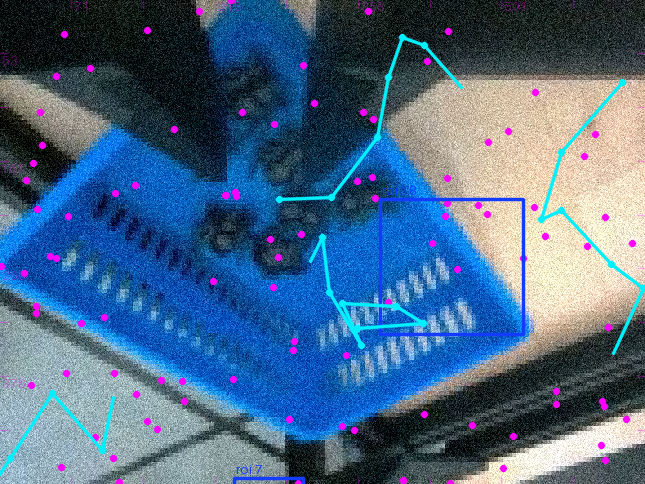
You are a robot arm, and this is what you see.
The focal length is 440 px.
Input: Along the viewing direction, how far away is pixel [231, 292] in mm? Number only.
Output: 202
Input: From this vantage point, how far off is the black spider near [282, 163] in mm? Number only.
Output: 170
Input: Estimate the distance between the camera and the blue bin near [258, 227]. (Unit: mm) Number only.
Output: 192
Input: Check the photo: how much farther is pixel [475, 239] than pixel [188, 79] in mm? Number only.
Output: 134
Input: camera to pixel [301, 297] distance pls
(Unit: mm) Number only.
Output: 222
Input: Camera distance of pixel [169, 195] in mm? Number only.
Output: 178
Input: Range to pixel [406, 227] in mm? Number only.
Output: 200
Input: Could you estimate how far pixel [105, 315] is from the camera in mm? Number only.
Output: 148
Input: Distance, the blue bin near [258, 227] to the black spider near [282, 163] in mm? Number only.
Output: 35
